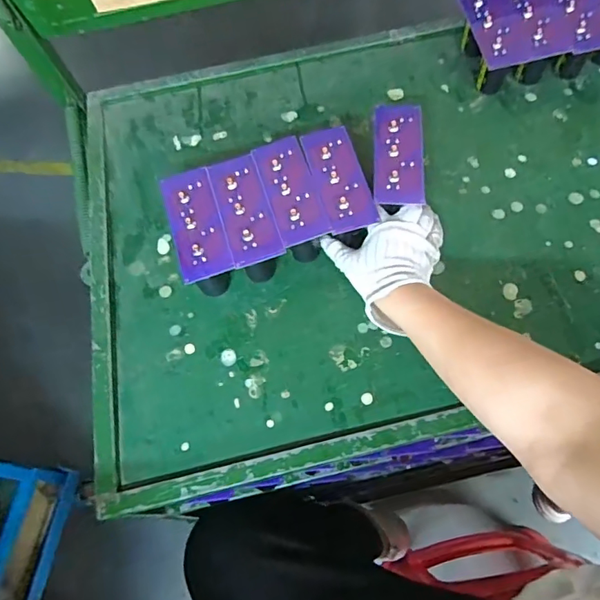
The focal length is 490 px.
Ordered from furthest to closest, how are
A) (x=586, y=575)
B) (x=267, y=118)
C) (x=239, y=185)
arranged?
(x=267, y=118)
(x=239, y=185)
(x=586, y=575)

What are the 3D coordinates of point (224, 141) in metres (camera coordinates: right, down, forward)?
(-0.095, -0.207, 0.653)

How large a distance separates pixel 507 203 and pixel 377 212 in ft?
0.55

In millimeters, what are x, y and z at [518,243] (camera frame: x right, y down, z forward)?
(247, -63, 530)

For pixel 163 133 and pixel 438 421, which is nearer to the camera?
pixel 438 421

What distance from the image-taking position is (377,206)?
0.53 metres

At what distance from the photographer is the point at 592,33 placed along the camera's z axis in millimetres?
584

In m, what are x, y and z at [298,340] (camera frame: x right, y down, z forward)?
(0.001, 0.043, 0.521)

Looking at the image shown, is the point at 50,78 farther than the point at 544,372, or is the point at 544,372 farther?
the point at 50,78

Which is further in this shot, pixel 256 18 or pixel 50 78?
pixel 256 18

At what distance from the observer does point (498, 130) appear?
1.981 feet

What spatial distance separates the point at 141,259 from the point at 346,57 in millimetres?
388

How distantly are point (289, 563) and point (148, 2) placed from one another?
0.67m

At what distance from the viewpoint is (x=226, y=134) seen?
656 millimetres

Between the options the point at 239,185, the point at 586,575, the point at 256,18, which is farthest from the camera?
the point at 256,18

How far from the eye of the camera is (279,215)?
1.739ft

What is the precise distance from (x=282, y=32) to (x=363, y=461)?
1459 millimetres

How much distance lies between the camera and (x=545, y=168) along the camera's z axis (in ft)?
1.87

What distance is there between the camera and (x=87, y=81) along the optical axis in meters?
1.43

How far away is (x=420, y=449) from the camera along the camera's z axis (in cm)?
55.4

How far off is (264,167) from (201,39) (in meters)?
1.14

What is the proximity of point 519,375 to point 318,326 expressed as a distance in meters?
0.23

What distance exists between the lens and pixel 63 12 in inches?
22.92
